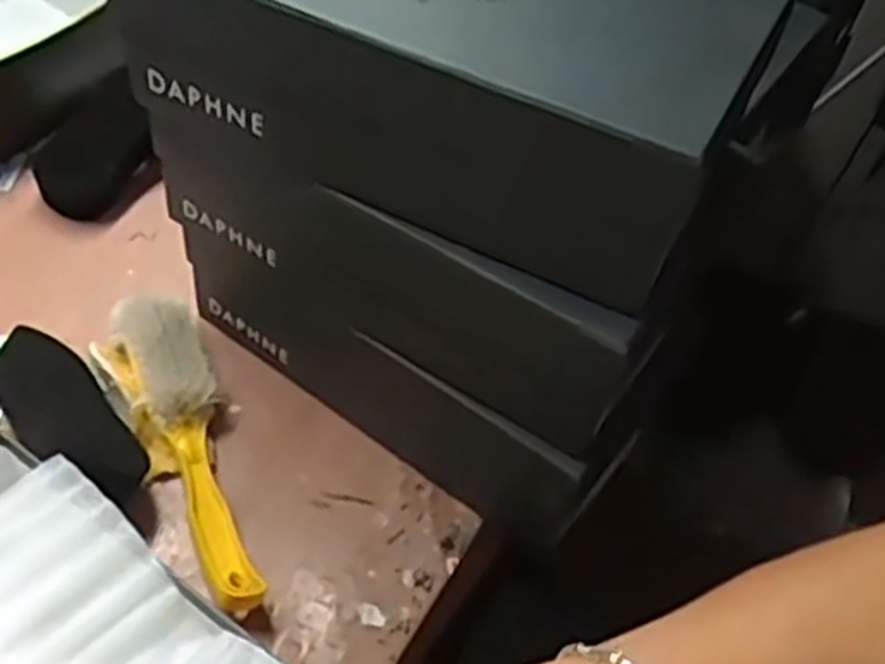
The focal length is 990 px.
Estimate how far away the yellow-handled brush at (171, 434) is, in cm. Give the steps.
Opposite edges: (118, 305), (265, 601)
Actual size parallel to the image plane ≈ 20.2 cm
Apparent size = √((265 - 118)² + (601 - 305)²) = 330 px
Distance = focal length · actual size / apparent size = 990 · 20.2 / 330 = 60.6 cm
